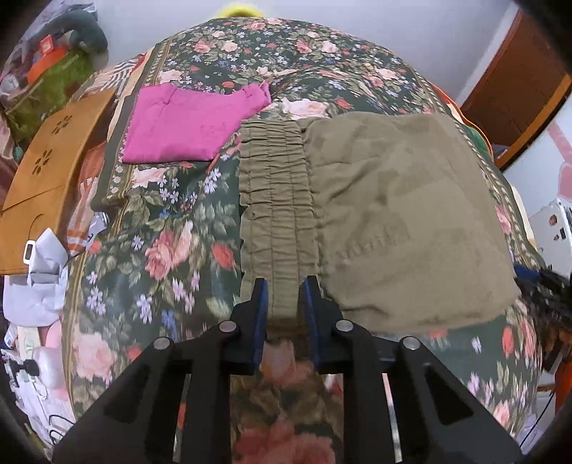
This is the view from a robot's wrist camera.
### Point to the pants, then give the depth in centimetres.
(x=393, y=214), 13.6 cm

